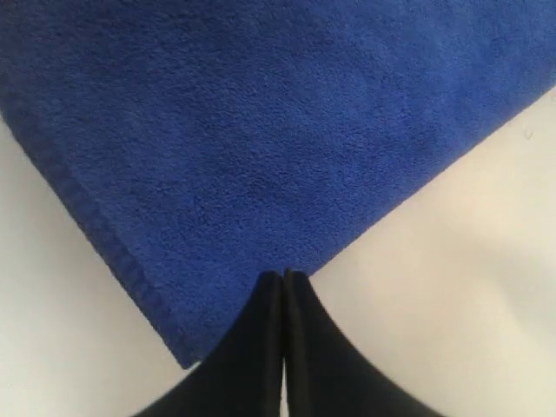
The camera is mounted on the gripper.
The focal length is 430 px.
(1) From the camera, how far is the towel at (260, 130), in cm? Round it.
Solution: Its depth is about 16 cm.
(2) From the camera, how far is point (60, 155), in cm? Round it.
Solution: Its depth is about 13 cm.
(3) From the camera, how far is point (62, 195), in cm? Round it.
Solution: Its depth is about 13 cm.
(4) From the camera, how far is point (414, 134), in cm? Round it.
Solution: Its depth is about 19 cm.
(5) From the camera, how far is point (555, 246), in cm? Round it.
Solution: Its depth is about 27 cm.
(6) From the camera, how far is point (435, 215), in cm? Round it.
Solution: Its depth is about 22 cm.
